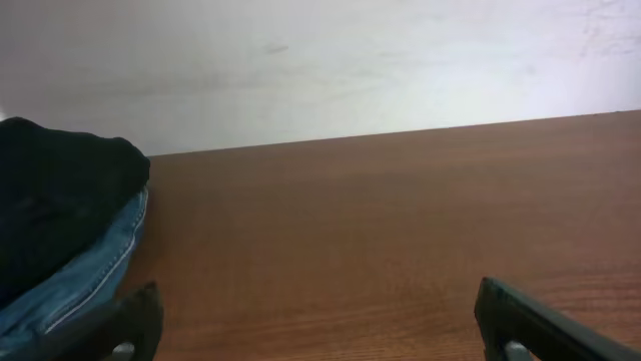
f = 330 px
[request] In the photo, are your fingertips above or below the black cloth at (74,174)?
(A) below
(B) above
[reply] A
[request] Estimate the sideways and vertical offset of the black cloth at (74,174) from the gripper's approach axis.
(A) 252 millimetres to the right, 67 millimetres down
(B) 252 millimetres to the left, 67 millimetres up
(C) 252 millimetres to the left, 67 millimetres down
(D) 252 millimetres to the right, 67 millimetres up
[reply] C
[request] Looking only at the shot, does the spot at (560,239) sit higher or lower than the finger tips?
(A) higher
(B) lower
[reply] A
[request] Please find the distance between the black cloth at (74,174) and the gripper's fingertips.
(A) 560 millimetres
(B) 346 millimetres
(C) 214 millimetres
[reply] B
